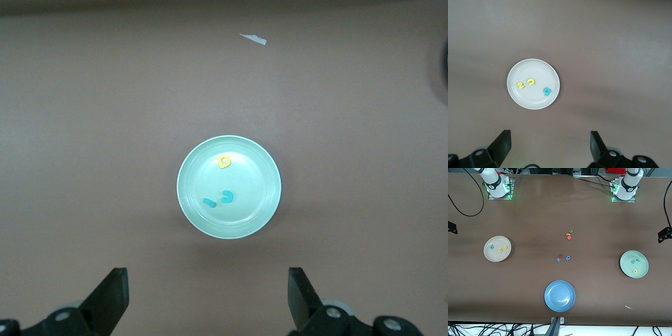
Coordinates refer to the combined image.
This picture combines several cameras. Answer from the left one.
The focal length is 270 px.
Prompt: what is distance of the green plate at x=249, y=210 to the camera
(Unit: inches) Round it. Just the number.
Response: 21

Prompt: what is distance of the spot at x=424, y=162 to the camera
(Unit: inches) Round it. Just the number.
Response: 21

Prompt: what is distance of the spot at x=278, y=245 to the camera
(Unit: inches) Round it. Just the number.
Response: 21

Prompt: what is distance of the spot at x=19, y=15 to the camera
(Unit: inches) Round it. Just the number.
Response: 21

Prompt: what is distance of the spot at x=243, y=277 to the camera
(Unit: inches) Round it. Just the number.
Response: 21

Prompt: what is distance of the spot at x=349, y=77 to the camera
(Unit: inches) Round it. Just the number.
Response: 21

